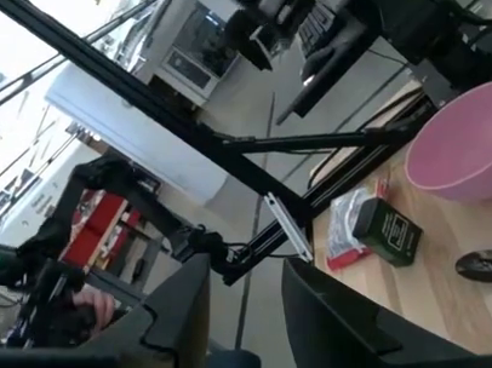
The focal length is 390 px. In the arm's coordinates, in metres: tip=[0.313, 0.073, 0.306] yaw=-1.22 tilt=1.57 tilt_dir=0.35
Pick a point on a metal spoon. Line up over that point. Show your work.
Metal spoon: at (486, 265)
Going straight down, the gripper lands: right of the picture
Offset right in the picture ~ 0.047 m, ignoring height (the point only appears left of the landing spot because of the viewpoint)
Offset up in the picture ~ 0.251 m
Picture right, in the arm's axes = (cos(yaw), sin(yaw)) = (cos(-1.22), sin(-1.22)) = (0.344, -0.939)
Picture up, in the arm's axes = (-sin(yaw), cos(yaw)) = (0.939, 0.344)
Move = offset right * picture right + offset up * picture up = 0.047 * (0.344, -0.939) + 0.251 * (0.939, 0.344) = (0.252, 0.042) m
Goal = tip + move = (0.313, 0.073) + (0.252, 0.042) = (0.565, 0.115) m
Length of the move = sqrt(0.252**2 + 0.042**2) = 0.255 m
Already lined up (within 0.02 m)? 0.255 >= 0.02, so no
